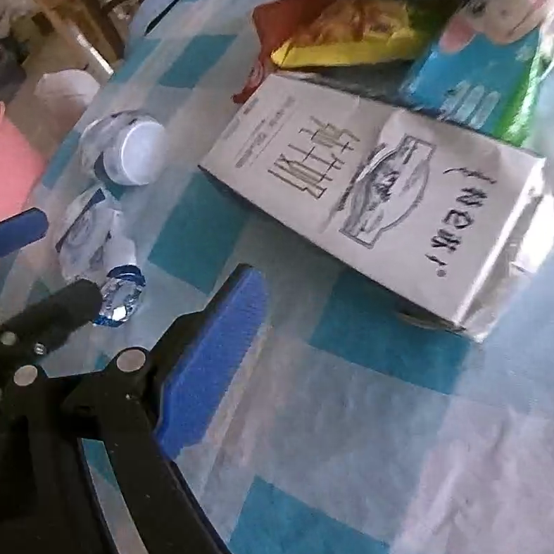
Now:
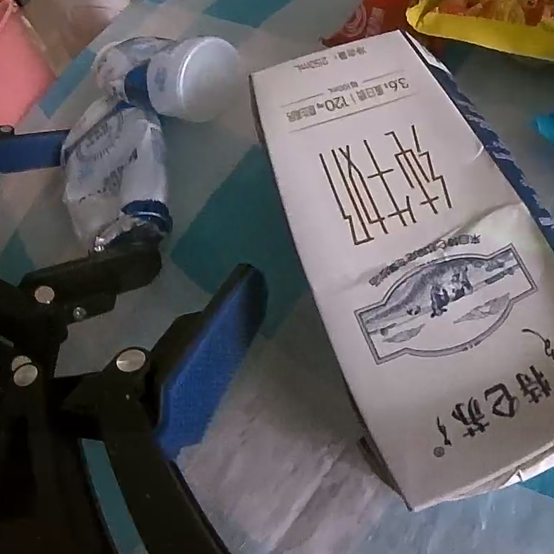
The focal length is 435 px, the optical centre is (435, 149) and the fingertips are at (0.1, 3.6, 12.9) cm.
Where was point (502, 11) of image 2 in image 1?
[336, 36]
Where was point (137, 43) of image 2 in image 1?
[106, 123]
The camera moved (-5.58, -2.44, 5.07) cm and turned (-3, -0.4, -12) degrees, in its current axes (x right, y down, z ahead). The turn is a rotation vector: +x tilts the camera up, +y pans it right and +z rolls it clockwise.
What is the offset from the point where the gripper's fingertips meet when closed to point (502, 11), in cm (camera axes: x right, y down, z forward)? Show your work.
In image 1: (336, 36)
Lens distortion: small
With the camera's turn undone = (336, 36) rotated by (3, 0.4, 12) degrees = (366, -7)
Parallax in x = 366 - 502 = -136 px
Pixels from centre = 366 - 435 = -69 px
Depth = (focal length * move right - pixels from centre * move ahead) / parallax = (435 * (-5.58) - (-69) * 5.07) / (-136) = (-2427.3 - (-349.83)) / (-136) = -2077.47 / (-136) = 15.3 cm
Right of the camera ~ 2.5 cm
Down from the camera ~ -5.1 cm
Offset = (right, down, depth) - fingertips = (2.5, -5.1, 15.3) - (0.1, 3.6, 12.9) = (2.4, -8.7, 2.4) cm
Between the fingers? no
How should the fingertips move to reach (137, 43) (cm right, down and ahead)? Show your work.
In image 1: (106, 123)
Lens distortion: too large to triangulate
Depth by eye ~ 17.6 cm
Right of the camera ~ -14.9 cm
Down from the camera ~ -5.3 cm
Offset = (right, down, depth) - fingertips = (-14.9, -5.3, 17.6) - (0.1, 3.6, 12.9) = (-15.0, -8.9, 4.7) cm
Between the fingers? no
